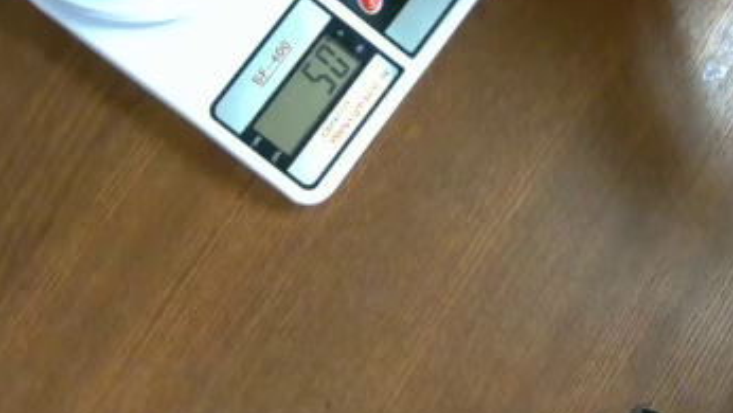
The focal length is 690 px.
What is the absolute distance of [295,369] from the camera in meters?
0.297

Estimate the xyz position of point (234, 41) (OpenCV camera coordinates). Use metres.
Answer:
(-0.056, -0.070, 0.286)

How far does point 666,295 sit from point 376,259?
131 mm

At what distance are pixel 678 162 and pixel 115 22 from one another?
25.8 centimetres

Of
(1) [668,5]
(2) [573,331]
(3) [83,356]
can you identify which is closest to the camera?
(3) [83,356]

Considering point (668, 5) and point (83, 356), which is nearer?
point (83, 356)

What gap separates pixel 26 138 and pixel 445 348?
8.18 inches

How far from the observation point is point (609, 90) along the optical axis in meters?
0.326

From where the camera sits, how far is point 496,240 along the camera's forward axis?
313mm

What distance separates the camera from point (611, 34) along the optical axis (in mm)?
329

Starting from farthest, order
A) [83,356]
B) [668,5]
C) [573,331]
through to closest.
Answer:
[668,5], [573,331], [83,356]

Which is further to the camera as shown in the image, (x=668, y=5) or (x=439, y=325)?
(x=668, y=5)

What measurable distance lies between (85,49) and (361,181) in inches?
5.45

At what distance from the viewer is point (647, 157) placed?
0.325 m

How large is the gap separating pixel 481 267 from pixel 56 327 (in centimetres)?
18.8

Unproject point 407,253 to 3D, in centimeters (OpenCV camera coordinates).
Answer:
(1.7, 2.1, 30.8)

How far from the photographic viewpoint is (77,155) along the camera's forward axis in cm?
29.6

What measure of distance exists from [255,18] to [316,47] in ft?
0.095

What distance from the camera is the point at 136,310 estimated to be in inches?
11.48

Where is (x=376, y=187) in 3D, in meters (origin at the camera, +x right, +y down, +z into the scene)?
(0.003, -0.009, 0.309)

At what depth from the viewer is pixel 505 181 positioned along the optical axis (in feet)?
1.037

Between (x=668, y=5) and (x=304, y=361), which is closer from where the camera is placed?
(x=304, y=361)

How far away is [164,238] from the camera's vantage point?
0.296 meters
